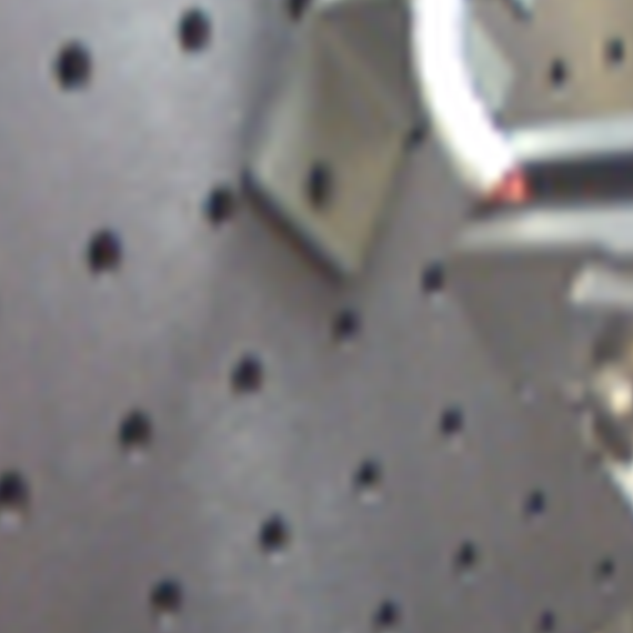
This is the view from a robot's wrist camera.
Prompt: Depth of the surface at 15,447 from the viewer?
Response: Approximately 16.7 cm.

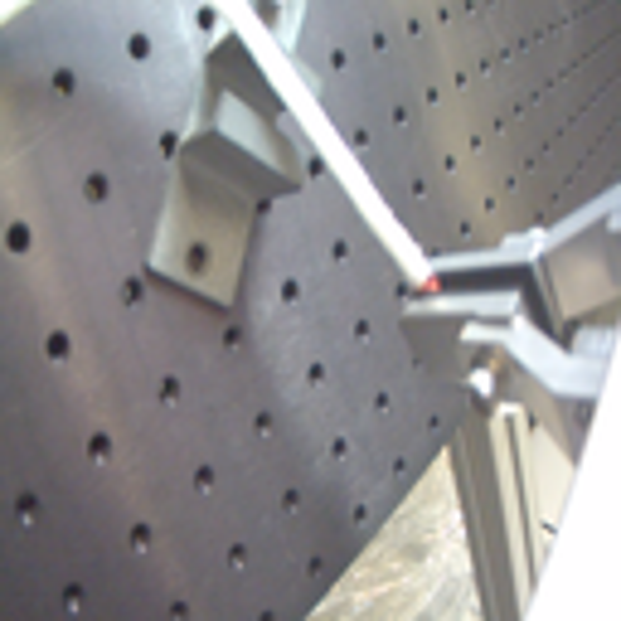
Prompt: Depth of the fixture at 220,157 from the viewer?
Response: Approximately 13.9 cm.

